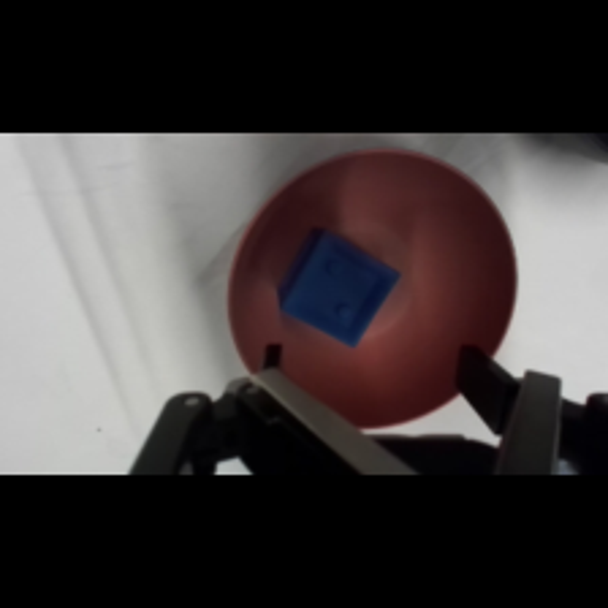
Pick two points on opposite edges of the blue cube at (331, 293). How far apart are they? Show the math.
Actual size ~ 5.8 cm
Endpoints: (313, 324), (360, 248)
Size in the image = sqrt((360 - 313)**2 + (324 - 248)**2) = 89 px
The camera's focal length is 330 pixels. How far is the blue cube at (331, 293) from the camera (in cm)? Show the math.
Distance from the camera = focal length * actual size / size in the image = 330 * 5.8 / 89 = 21.5 cm
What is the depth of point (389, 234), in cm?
24.1
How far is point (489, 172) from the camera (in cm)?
23.6
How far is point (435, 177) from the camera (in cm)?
18.7
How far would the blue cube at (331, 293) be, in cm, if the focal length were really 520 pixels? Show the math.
Distance from the camera = focal length * actual size / size in the image = 520 * 5.8 / 89 = 33.9 cm
